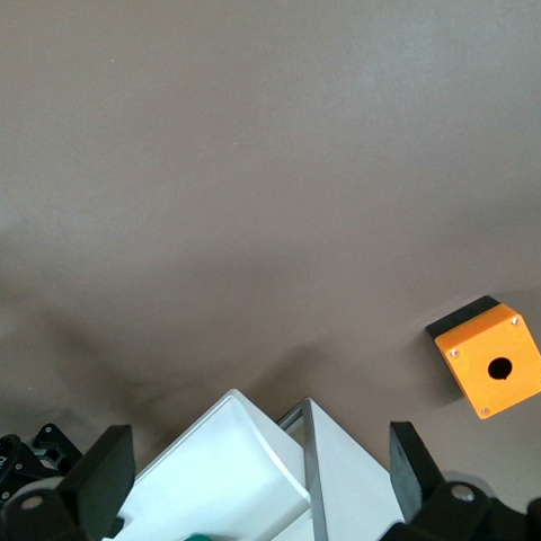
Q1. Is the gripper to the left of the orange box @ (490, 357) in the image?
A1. Yes.

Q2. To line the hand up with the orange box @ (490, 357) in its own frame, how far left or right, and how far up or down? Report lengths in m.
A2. 0.188 m to the right, 0.040 m down.

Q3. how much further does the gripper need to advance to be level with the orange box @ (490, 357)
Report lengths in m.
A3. Approximately 0.210 m.

